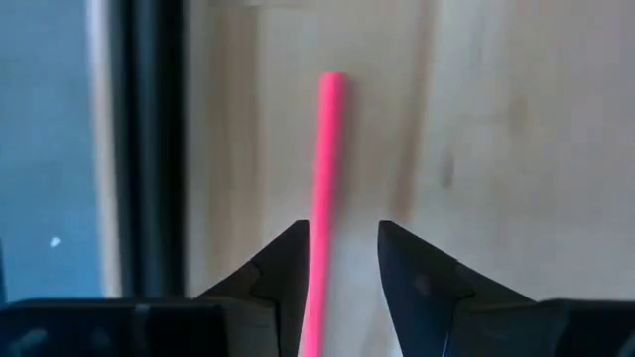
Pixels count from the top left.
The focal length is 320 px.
Query: What's the gripper-frame vertical offset between the gripper's line and the pink-red pencil at (326, 148)? Answer in a sentence.
Result: Measured in the wrist cam image, the pink-red pencil at (326, 148)'s vertical distance from the end effector's aim line is 2.4 cm up.
Query: Relative to the gripper, how far over to the left or right is the pink-red pencil at (326, 148)? Answer in a sentence.
Result: The side-to-side move that centers the gripper on the pink-red pencil at (326, 148) is 0.7 cm to the left.
Query: Robot, how far forward along the approach axis is the pink-red pencil at (326, 148) from your fingertips? Answer in a sentence.
Result: Ignoring sideways offset, the pink-red pencil at (326, 148) is ahead of the fingertips along the tool axis by 2.7 cm.
